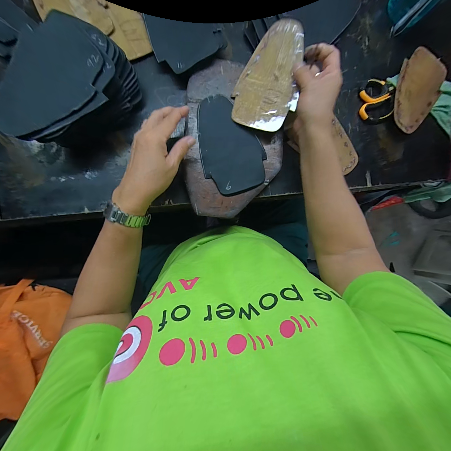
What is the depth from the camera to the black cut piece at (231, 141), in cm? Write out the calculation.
Opposite edges: (216, 94), (241, 193)
Real size across the view ≈ 17.6 cm
Apparent size = √((241 − 216)² + (193 − 94)²) = 102 px
Focal length ≈ 190 px
Depth = focal length × real size ÷ apparent size = 190 × 17.6 ÷ 102 = 32.8 cm
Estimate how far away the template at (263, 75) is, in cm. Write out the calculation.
Opposite edges: (287, 18), (257, 130)
Real size across the view ≈ 19.2 cm
Apparent size = √((287 − 257)² + (130 − 18)²) = 116 px
Depth = focal length × real size ÷ apparent size = 190 × 19.2 ÷ 116 = 31.4 cm
